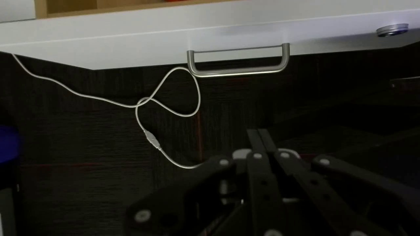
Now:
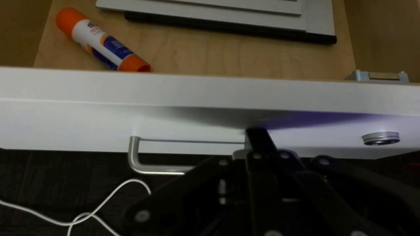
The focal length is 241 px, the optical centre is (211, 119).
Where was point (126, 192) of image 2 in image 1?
[174, 78]
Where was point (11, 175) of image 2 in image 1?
[79, 73]
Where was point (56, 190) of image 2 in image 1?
[117, 82]
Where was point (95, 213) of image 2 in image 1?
[152, 97]
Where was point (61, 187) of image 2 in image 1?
[121, 79]
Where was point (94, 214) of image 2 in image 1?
[152, 98]
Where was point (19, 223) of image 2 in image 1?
[98, 109]
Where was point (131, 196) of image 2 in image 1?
[178, 82]
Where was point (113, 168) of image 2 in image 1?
hidden
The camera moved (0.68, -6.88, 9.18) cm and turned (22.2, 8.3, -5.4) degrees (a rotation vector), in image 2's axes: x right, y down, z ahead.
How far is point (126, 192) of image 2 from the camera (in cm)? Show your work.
In image 1: (174, 78)
Lens distortion: small
Without the rotation = (174, 78) rotated by (-22.2, -8.3, 5.4) degrees = (136, 168)
Parallax in y = 168 - 192 = -24 px
Pixels from centre = 168 - 119 = 49 px
Depth = (focal length * move down - pixels from centre * move ahead) / parallax = (241 * (-6.88) - 49 * 9.18) / (-24) = (-1658.08 - 449.82) / (-24) = -2107.9 / (-24) = 87.8 cm
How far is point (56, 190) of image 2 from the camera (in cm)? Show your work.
In image 1: (117, 82)
Lens distortion: small
Without the rotation = (117, 82) rotated by (-22.2, -8.3, 5.4) degrees = (72, 166)
Parallax in y = 166 - 190 = -24 px
Pixels from centre = 166 - 119 = 47 px
Depth = (focal length * move down - pixels from centre * move ahead) / parallax = (241 * (-6.88) - 47 * 9.18) / (-24) = (-1658.08 - 431.46) / (-24) = -2089.54 / (-24) = 87.1 cm
